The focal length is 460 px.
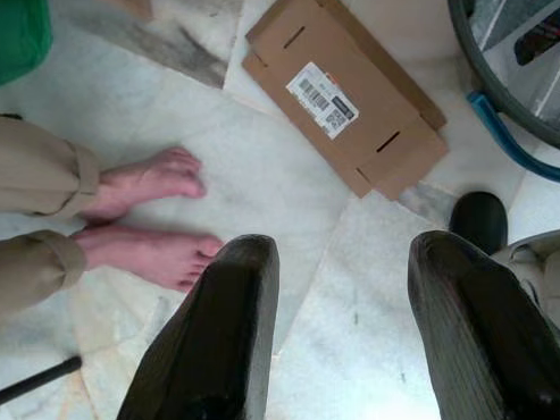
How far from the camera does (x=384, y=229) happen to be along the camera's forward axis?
24.16 inches

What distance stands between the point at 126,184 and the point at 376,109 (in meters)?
0.359

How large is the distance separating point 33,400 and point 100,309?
0.243 m

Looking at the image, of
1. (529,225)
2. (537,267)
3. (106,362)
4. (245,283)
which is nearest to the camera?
(245,283)

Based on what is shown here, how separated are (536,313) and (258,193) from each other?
60.9 cm

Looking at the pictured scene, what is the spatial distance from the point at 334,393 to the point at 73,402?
47.0 centimetres

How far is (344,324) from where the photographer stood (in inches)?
25.18

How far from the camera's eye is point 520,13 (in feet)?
1.539

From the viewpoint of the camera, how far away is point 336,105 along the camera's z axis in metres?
0.603

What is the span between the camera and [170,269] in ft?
2.264

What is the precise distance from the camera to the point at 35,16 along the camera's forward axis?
0.742m

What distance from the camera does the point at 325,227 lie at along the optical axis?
639mm

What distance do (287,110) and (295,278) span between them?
0.772 ft

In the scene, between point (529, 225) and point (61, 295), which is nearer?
point (529, 225)

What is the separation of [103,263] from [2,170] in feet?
0.791

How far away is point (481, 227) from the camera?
1.836ft

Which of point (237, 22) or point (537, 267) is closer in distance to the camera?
point (537, 267)

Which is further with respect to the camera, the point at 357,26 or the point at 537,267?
the point at 357,26

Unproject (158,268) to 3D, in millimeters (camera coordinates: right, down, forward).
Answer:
(-177, 86, 689)

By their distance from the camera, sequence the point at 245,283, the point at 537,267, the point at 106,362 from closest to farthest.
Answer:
the point at 245,283, the point at 537,267, the point at 106,362

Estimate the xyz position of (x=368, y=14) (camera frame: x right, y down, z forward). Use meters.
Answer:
(0.115, -0.253, 0.590)

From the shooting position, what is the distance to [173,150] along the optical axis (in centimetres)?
69.5

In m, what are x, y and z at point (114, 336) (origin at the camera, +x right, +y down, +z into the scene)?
(-0.269, 0.207, 0.767)
